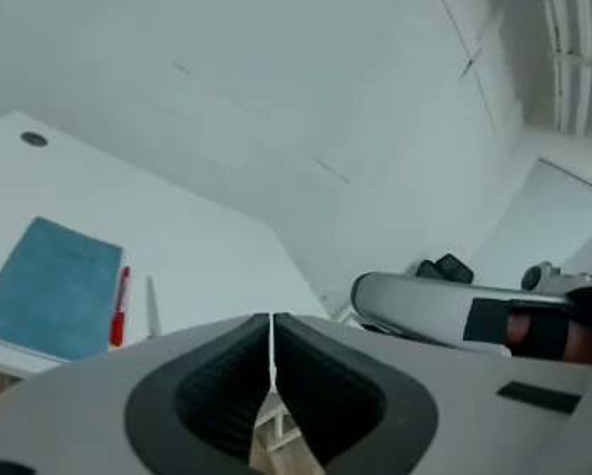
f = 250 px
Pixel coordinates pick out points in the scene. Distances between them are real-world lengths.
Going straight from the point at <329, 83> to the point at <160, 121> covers 69.4cm.
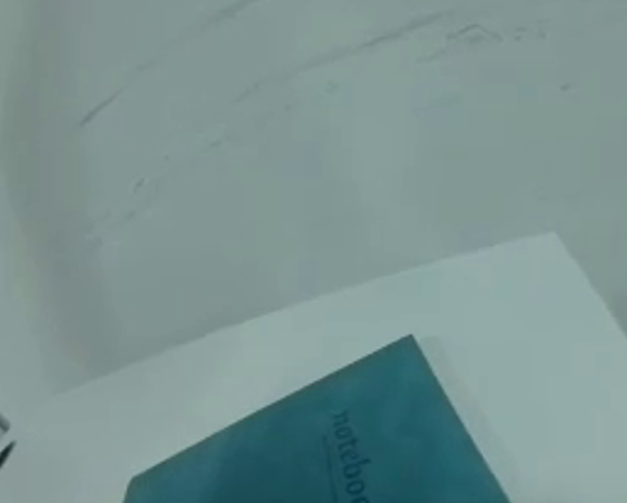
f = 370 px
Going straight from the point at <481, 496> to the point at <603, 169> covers 46.4cm.
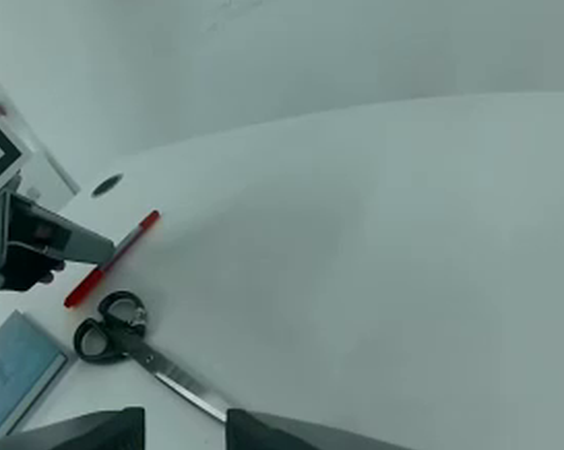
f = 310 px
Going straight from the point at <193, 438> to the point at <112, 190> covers 43.3cm.
